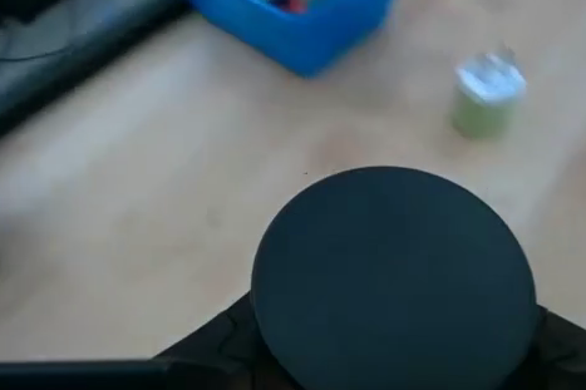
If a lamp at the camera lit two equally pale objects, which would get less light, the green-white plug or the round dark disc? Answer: the green-white plug
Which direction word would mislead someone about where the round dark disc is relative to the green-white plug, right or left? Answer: right
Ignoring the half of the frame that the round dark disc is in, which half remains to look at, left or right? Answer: left
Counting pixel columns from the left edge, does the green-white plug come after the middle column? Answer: yes
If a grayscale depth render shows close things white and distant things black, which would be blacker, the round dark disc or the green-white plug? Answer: the green-white plug
